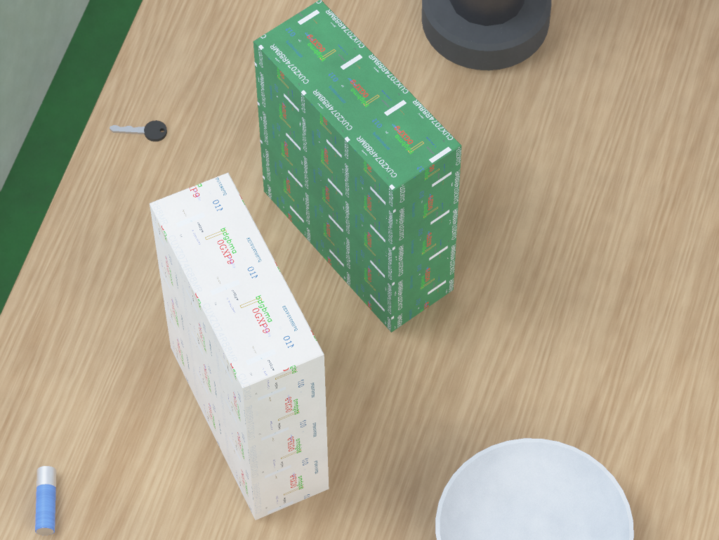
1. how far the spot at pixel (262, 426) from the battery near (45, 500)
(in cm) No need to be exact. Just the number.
21
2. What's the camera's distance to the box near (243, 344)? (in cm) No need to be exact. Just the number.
162
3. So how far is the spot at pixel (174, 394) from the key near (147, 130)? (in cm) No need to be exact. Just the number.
24
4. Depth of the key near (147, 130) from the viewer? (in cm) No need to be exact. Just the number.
195
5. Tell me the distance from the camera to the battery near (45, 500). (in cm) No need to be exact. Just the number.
177
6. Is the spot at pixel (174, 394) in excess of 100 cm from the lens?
yes
